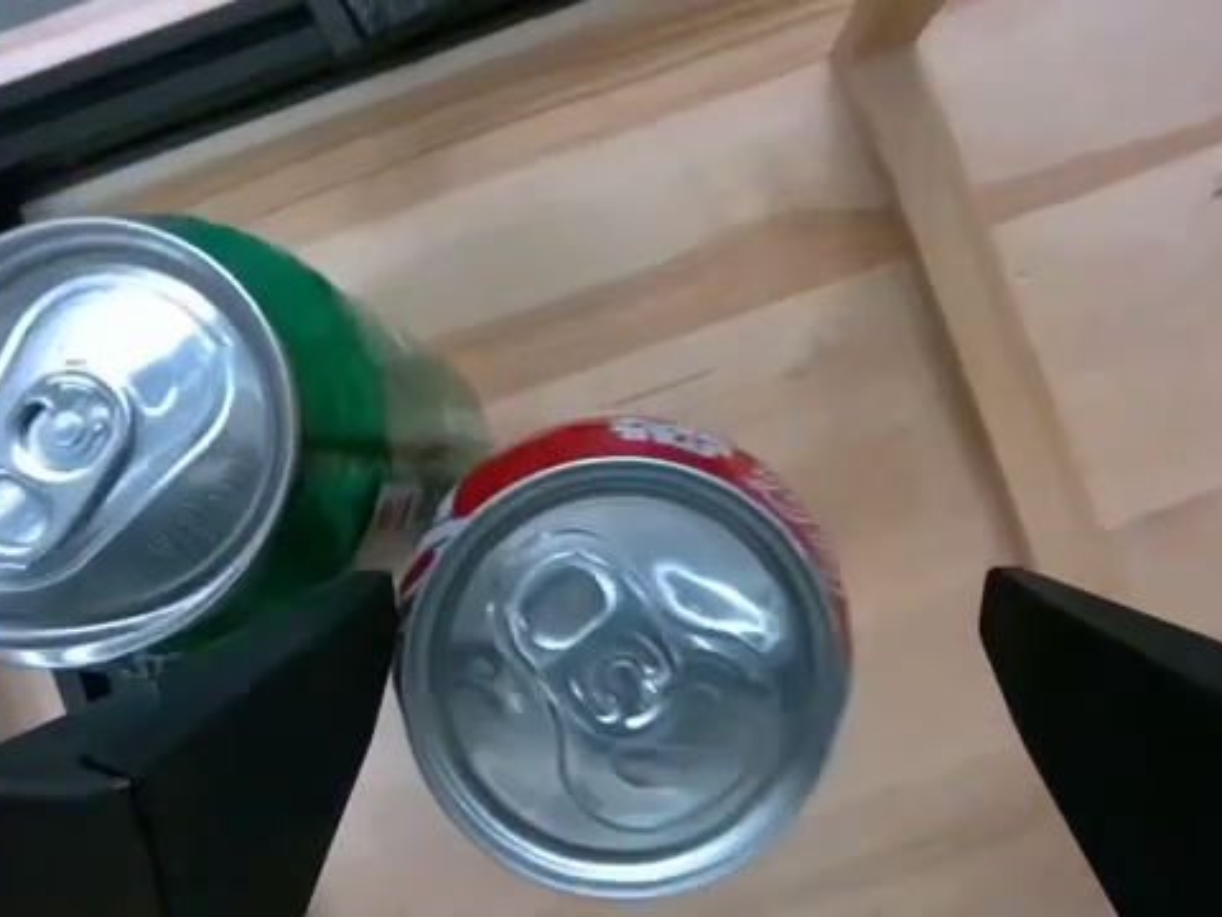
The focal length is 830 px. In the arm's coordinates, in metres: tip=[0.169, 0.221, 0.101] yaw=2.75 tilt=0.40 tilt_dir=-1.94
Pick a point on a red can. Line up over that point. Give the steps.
Red can: at (622, 668)
Spot straight below the gripper: (697, 609)
Gap right in the image ≈ -0.010 m
Gap up in the image ≈ -0.006 m
Image right, in the arm's axes = (cos(yaw), sin(yaw)) = (cos(2.75), sin(2.75)) = (-0.924, 0.382)
Image up, in the arm's axes = (-sin(yaw), cos(yaw)) = (-0.382, -0.924)
Move = gap right · image right + gap up · image up = -0.010 · (-0.924, 0.382) + (-0.006) · (-0.382, -0.924) = (0.012, 0.002) m
New position = tip + move = (0.169, 0.221) + (0.012, 0.002) = (0.181, 0.223) m
Length of the move = √(0.012² + 0.002²) = 0.012 m
Lined up before the move (within 0.02 m)? 0.012 < 0.02, so yes
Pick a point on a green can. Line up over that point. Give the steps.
Green can: at (77, 439)
Spot straight below the gripper: (697, 609)
Gap right in the image ≈ -0.076 m
Gap up in the image ≈ 0.021 m
Image right, in the arm's axes = (cos(yaw), sin(yaw)) = (cos(2.75), sin(2.75)) = (-0.924, 0.382)
Image up, in the arm's axes = (-sin(yaw), cos(yaw)) = (-0.382, -0.924)
Move = gap right · image right + gap up · image up = -0.076 · (-0.924, 0.382) + 0.021 · (-0.382, -0.924) = (0.062, -0.048) m
New position = tip + move = (0.169, 0.221) + (0.062, -0.048) = (0.231, 0.173) m
Length of the move = √(0.062² + (-0.048)²) = 0.078 m
Lined up before the move (within 0.02 m)? 0.078 ≥ 0.02, so no
